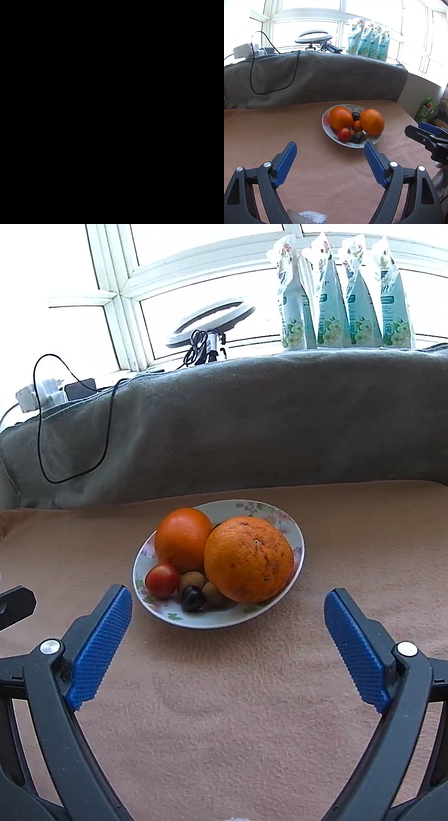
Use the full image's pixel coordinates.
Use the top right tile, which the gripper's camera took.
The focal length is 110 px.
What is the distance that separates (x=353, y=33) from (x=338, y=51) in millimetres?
219

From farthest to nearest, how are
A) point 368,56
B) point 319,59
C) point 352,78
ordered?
point 368,56 > point 352,78 > point 319,59

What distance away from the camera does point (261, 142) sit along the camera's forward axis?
0.227 metres

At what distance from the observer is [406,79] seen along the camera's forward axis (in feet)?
1.375

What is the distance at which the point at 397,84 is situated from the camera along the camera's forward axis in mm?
433

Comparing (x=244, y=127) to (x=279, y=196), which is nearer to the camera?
(x=279, y=196)

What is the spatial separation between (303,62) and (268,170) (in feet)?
1.002

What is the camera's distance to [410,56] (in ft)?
3.758

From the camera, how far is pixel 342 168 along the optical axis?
0.209 metres

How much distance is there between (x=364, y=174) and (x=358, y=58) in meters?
0.350

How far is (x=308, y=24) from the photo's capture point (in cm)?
76.1

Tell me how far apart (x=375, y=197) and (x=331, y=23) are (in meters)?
1.264

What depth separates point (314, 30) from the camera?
58.5cm

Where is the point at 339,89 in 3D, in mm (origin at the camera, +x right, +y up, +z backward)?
(14, 82, -374)

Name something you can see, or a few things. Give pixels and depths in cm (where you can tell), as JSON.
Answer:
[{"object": "small red tomato", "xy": [343, 134], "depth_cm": 24.1}, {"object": "small mandarin", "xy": [357, 125], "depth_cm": 28.2}, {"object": "peach cloth", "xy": [263, 138], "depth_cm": 24.0}, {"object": "grey towel-covered backrest", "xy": [315, 77], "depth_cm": 31.3}, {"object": "black cable", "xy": [250, 75]}, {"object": "flowered plate", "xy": [327, 128], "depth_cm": 27.5}]

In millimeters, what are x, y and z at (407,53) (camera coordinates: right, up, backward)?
(1069, 858, -1118)

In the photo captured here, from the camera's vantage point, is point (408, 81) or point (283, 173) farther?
point (408, 81)

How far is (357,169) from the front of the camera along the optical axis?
0.681ft
